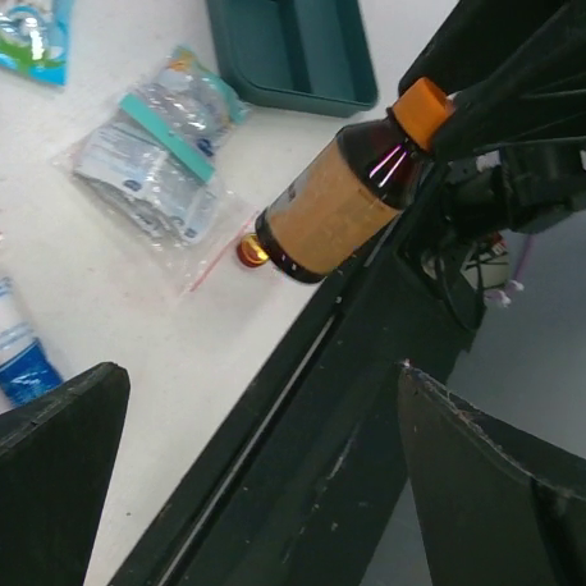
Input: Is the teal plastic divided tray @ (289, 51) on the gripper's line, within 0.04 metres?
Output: No.
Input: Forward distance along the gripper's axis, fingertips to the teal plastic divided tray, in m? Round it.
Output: 0.40
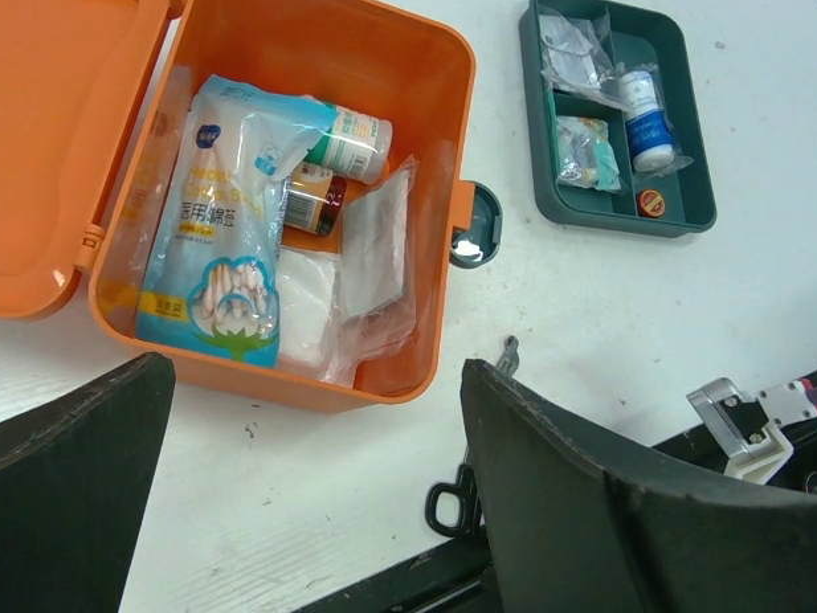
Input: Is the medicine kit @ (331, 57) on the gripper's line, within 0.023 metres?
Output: No.
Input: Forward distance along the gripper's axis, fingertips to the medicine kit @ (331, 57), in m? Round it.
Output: 0.26
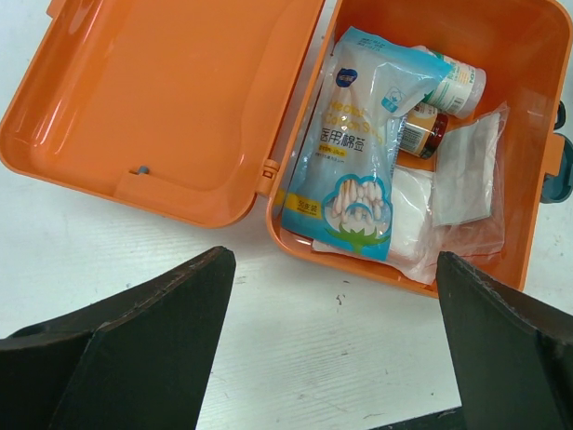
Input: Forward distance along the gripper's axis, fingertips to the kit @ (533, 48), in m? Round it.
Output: 0.20
